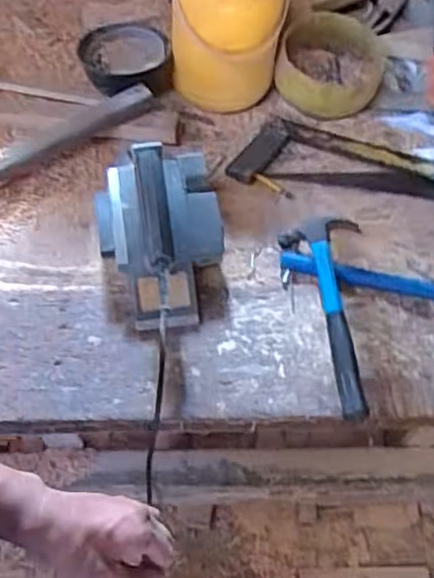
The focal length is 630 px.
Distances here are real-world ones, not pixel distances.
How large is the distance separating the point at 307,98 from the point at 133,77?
266 millimetres

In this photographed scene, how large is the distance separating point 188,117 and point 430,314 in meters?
0.492

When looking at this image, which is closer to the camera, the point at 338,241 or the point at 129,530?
the point at 129,530

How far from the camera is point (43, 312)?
0.786m

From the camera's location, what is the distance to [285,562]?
1326 mm

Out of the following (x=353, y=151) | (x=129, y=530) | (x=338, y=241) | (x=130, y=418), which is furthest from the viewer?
(x=353, y=151)

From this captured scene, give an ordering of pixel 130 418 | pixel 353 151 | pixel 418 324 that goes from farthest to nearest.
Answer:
pixel 353 151 → pixel 418 324 → pixel 130 418

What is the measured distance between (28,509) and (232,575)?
960 mm

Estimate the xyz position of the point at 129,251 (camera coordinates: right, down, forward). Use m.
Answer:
(-0.108, -0.046, 0.780)

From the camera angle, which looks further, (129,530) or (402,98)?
(402,98)

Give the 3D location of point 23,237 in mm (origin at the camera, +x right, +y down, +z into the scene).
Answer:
(-269, -72, 870)

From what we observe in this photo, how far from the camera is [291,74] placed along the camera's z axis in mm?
982

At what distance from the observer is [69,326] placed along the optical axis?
2.536 ft

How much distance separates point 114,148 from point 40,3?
16.95 inches

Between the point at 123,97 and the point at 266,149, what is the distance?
9.01 inches

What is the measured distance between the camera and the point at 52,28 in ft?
3.795

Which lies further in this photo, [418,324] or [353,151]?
[353,151]

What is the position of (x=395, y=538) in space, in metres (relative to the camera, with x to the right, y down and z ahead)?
(0.378, 0.529, 1.321)

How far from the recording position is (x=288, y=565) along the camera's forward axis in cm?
132.5

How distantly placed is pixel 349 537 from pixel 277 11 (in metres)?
1.029

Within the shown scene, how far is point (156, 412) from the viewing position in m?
0.701

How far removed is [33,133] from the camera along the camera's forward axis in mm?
971

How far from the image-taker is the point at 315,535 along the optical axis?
1.339 meters
